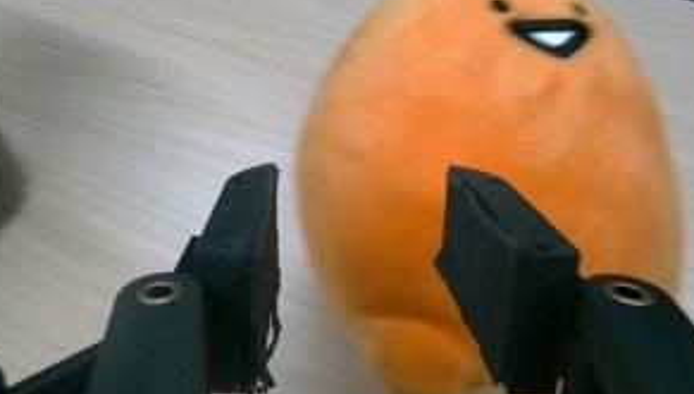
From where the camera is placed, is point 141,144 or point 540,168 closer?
point 540,168

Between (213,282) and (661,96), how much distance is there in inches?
12.10

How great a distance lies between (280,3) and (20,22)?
0.170 m

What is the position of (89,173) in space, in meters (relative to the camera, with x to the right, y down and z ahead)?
(-0.129, -0.012, 0.251)

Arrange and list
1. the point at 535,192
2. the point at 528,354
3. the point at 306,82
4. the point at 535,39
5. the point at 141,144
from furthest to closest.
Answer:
the point at 306,82
the point at 141,144
the point at 535,39
the point at 535,192
the point at 528,354

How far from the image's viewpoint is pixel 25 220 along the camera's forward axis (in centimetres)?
23.3

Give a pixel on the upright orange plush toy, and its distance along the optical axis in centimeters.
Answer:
(492, 161), 10.9 centimeters

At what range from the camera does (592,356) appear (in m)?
0.067

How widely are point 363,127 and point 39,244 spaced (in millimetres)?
175

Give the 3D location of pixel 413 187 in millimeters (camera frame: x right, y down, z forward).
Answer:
(14, -2, 114)

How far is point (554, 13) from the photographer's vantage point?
0.130m

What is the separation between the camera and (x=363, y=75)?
0.435 ft

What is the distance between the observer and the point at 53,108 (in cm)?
27.5

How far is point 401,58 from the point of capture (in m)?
0.138

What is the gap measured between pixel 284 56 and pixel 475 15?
0.194 meters

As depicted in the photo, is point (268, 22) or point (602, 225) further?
point (268, 22)

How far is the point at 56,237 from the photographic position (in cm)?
22.9

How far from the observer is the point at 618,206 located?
0.353ft
